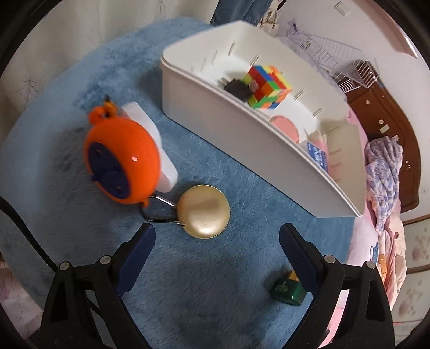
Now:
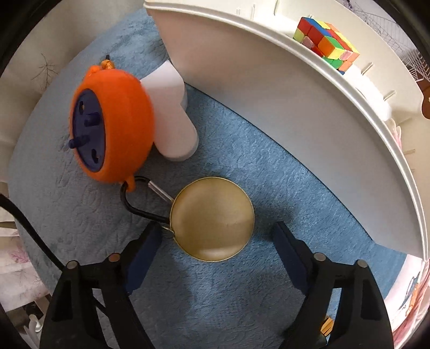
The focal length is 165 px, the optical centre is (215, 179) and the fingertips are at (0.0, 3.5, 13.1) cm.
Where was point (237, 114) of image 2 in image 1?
[207, 142]
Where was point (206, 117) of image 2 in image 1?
[188, 145]
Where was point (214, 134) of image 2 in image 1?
[195, 156]
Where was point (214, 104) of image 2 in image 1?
[192, 135]
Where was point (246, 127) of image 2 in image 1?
[214, 150]
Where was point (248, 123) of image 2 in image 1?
[215, 148]
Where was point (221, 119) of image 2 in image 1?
[198, 146]
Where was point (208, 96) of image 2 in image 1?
[188, 130]
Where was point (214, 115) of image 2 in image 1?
[193, 143]
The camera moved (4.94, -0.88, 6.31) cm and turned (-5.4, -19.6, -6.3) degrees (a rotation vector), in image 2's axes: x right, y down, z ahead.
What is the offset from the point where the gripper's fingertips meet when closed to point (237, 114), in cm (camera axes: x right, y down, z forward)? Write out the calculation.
Match in image 1: (207, 142)
Lens distortion: small
Corrected for the turn = (207, 142) rotated by (5.4, 19.6, 6.3) degrees = (271, 125)
Parallax in x = 271 - 237 = 34 px
Pixels from centre = 271 - 215 = 56 px
Depth = (focal length · move right - pixels from centre · move ahead) / parallax = (165 · 4.94 - 56 · 6.31) / 34 = (815.1 - 353.36) / 34 = 461.74 / 34 = 13.6 cm
Right of the camera ≈ 1.9 cm
Down from the camera ≈ -5.7 cm
Offset = (right, down, depth) - fingertips = (1.9, -5.7, 13.6) - (0.0, 3.5, 13.1) = (1.9, -9.2, 0.5) cm
Is that point where the fingertips would close? no
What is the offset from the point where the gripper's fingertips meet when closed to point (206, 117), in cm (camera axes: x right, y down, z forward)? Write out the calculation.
Match in image 1: (188, 145)
Lens distortion: small
Corrected for the turn = (188, 145) rotated by (5.4, 19.6, 6.3) degrees = (250, 128)
Parallax in x = 250 - 206 = 44 px
Pixels from centre = 250 - 215 = 35 px
Depth = (focal length · move right - pixels from centre · move ahead) / parallax = (165 · 4.94 - 35 · 6.31) / 44 = (815.1 - 220.85) / 44 = 594.25 / 44 = 13.5 cm
Right of the camera ≈ -0.8 cm
Down from the camera ≈ -5.3 cm
Offset = (right, down, depth) - fingertips = (-0.8, -5.3, 13.5) - (0.0, 3.5, 13.1) = (-0.8, -8.8, 0.4) cm
Is that point where the fingertips would close? no
